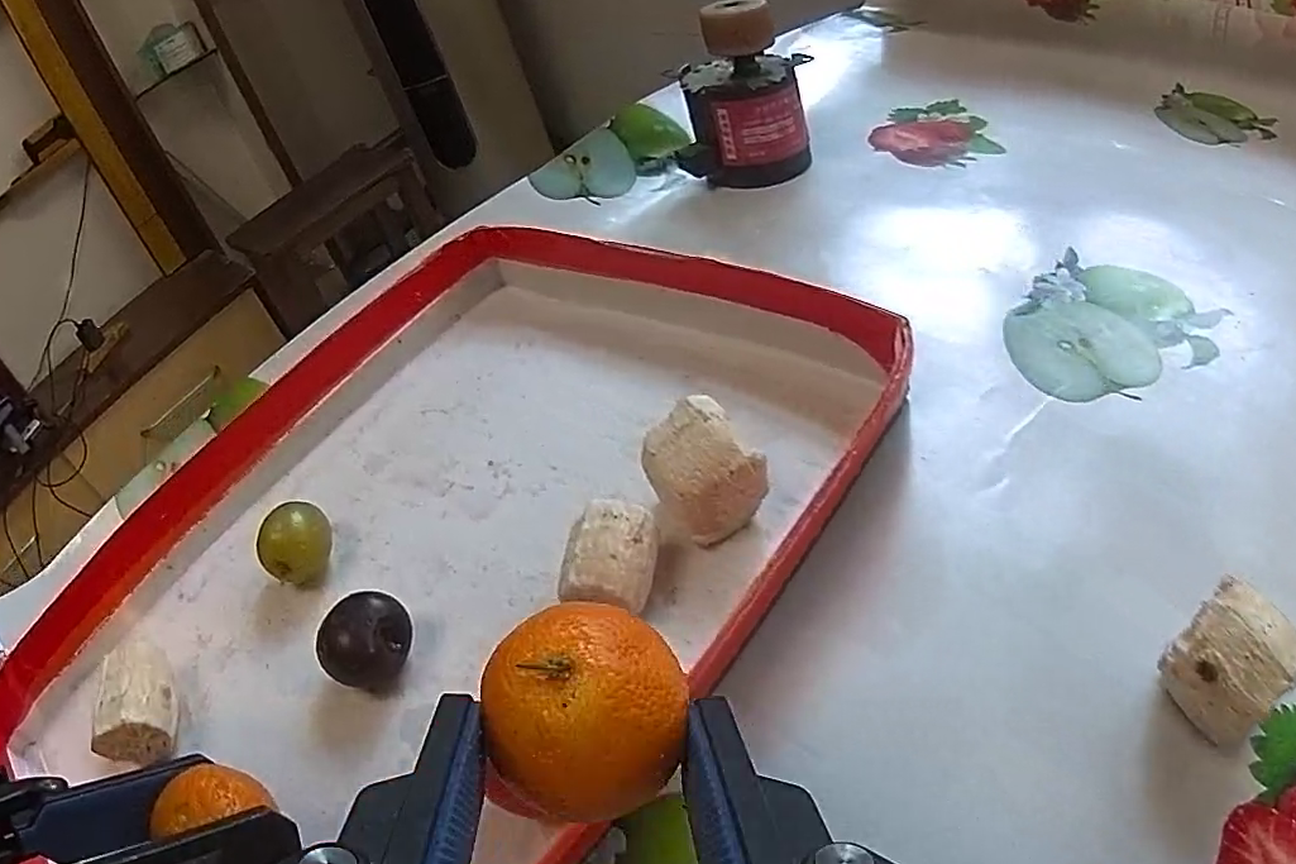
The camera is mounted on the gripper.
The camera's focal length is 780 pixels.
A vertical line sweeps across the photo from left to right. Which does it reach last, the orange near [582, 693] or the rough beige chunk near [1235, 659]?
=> the rough beige chunk
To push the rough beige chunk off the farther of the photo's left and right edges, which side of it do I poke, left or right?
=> right
